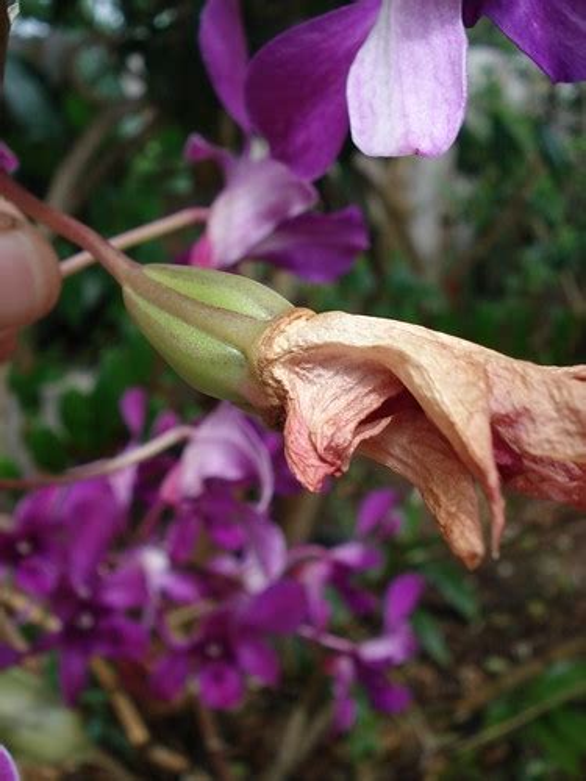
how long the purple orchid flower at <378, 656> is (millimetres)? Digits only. 57
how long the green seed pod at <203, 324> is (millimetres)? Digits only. 24
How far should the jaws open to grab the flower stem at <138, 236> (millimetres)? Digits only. 3
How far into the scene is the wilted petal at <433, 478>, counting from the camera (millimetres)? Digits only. 217
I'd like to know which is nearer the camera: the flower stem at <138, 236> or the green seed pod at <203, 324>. green seed pod
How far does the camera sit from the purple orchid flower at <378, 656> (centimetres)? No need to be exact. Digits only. 52
